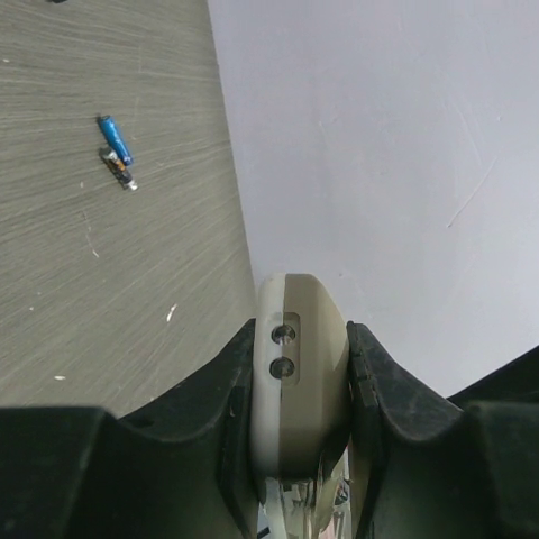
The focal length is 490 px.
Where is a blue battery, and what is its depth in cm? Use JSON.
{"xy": [108, 128], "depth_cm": 38.0}
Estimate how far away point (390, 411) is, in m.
0.078
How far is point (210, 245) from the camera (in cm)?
59.4
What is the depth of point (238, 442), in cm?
8.6
